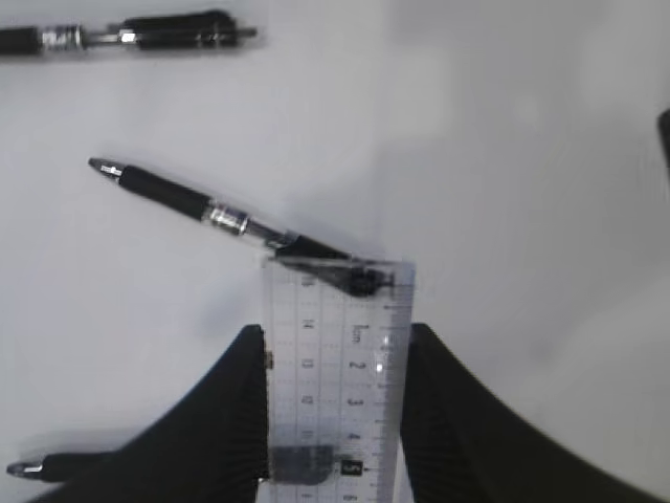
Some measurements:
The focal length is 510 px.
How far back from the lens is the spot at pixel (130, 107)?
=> ~23.3 centimetres.
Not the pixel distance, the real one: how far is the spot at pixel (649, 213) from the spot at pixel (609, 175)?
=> ~2.6 centimetres.
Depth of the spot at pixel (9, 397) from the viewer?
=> ~22.7 centimetres.
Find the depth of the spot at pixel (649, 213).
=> ~24.7 centimetres.
